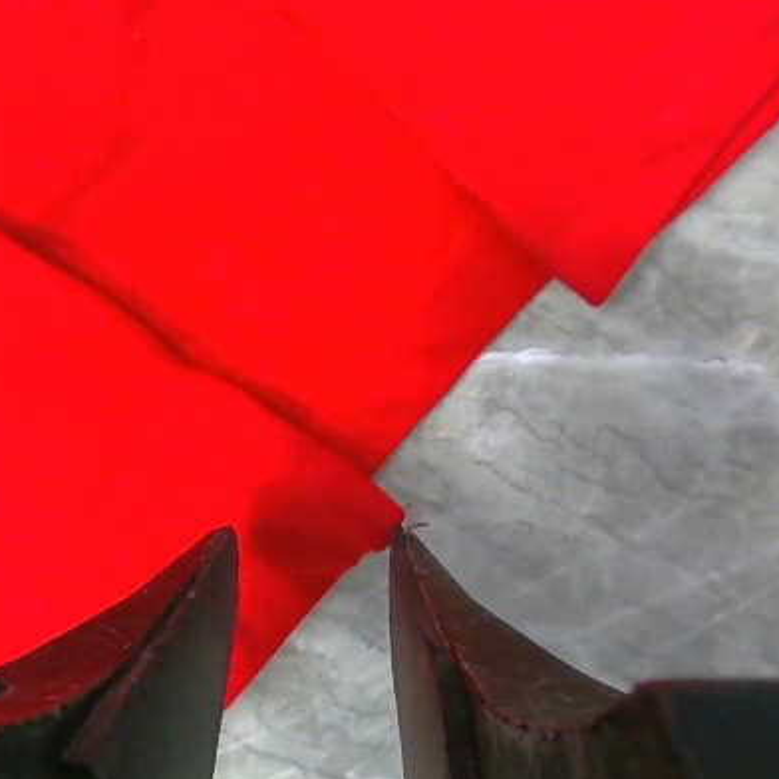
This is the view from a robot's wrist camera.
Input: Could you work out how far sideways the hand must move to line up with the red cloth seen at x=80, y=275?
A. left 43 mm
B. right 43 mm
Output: A
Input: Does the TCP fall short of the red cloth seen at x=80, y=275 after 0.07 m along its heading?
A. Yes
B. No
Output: B
